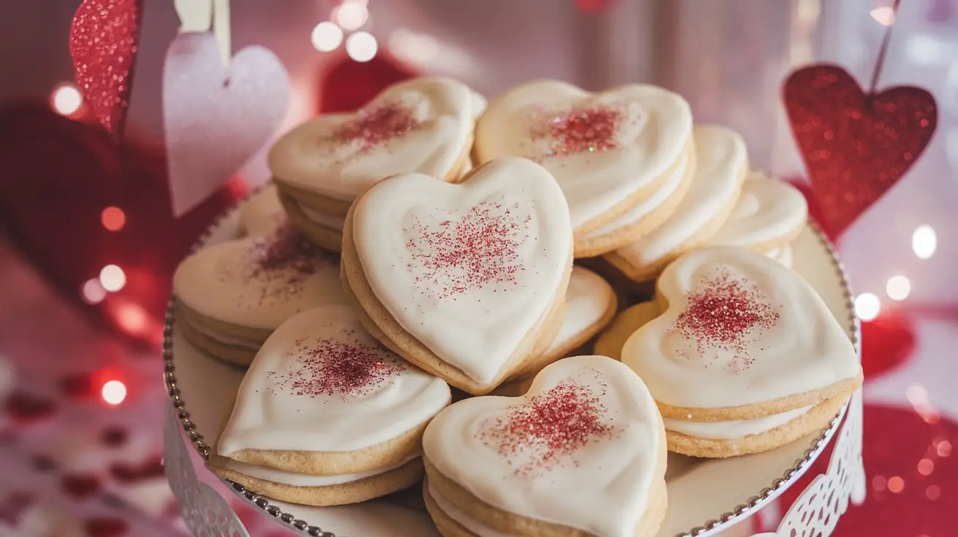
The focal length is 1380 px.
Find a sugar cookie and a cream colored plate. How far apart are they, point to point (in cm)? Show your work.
Sugar cookie: at (740, 354), depth ≈ 46.9 cm
Cream colored plate: at (404, 517), depth ≈ 46.3 cm
Offset in the image plane ≈ 12.6 cm
Depth offset = 46.9 − 46.3 = 0.6 cm
Total distance = √(offset in the image plane² + depth offset²) = √(12.6² + 0.6²) = 12.6 cm
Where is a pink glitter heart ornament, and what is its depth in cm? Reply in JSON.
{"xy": [217, 113], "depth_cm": 61.3}
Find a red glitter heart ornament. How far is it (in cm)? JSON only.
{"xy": [856, 137], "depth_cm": 60.5}
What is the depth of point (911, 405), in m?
0.649
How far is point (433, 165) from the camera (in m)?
0.505
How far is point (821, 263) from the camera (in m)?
0.566
